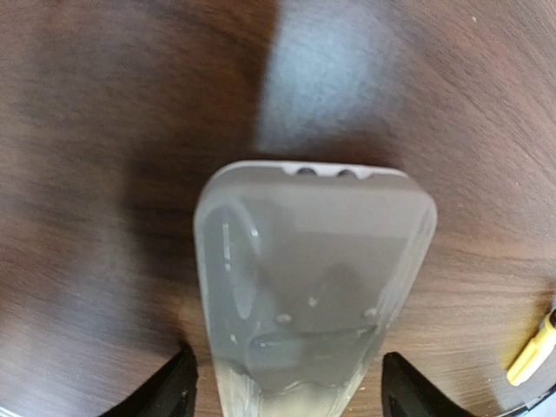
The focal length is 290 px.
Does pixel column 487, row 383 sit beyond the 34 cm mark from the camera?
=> nope
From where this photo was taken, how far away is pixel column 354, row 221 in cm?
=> 4.9 cm
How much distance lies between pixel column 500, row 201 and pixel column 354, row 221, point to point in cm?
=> 6.1 cm
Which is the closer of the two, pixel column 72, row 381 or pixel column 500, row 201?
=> pixel column 500, row 201
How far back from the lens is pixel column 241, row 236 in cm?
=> 4.9 cm
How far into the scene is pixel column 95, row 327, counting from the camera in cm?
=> 8.1 cm
